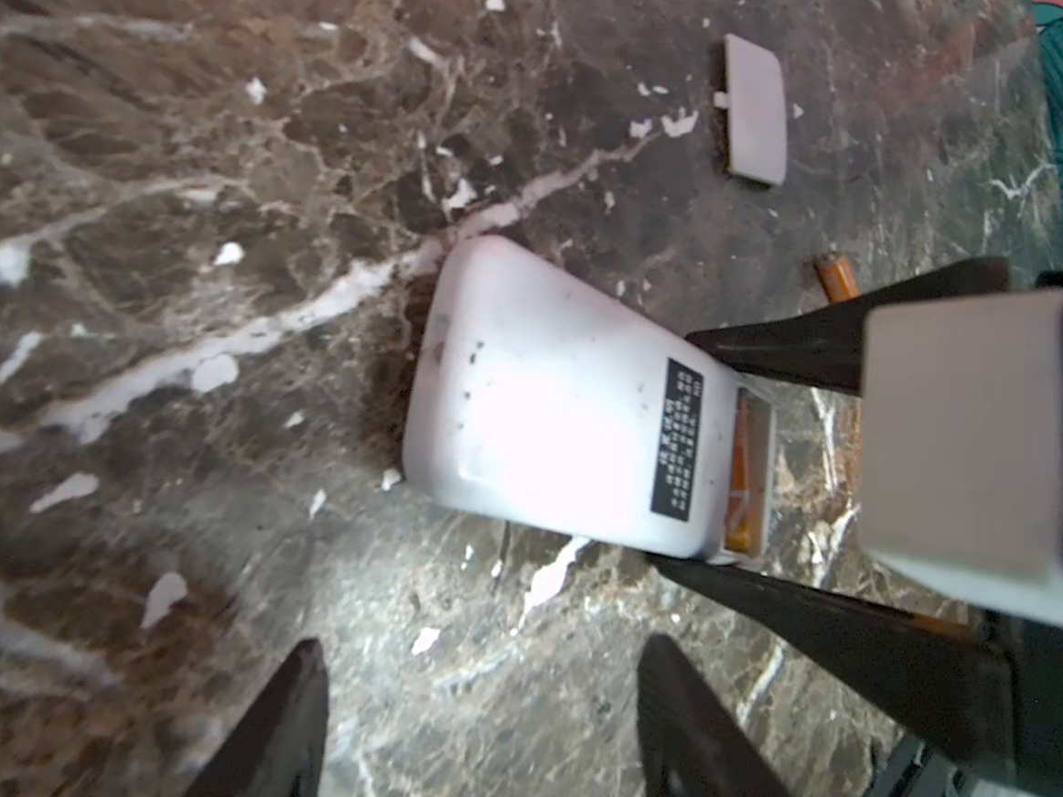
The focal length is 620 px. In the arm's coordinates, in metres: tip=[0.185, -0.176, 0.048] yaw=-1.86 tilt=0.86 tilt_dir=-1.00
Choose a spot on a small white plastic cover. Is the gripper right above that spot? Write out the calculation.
Small white plastic cover: pixel (756, 74)
Where the gripper would land: (355, 611)
Gap right in the image: about 0.153 m
Gap up in the image: about 0.153 m
Image right, in the arm's axes = (cos(yaw), sin(yaw)) = (cos(-1.86), sin(-1.86)) = (-0.285, -0.958)
Image up, in the arm's axes = (-sin(yaw), cos(yaw)) = (0.958, -0.285)
Move = gap right * image right + gap up * image up = 0.153 * (-0.285, -0.958) + 0.153 * (0.958, -0.285) = (0.103, -0.190) m
Goal = tip + move = (0.185, -0.176) + (0.103, -0.190) = (0.288, -0.366) m
Length of the move = sqrt(0.103^2 + (-0.190)^2) = 0.216 m
Lined up (within 0.02 m)? 0.216 >= 0.02, so no
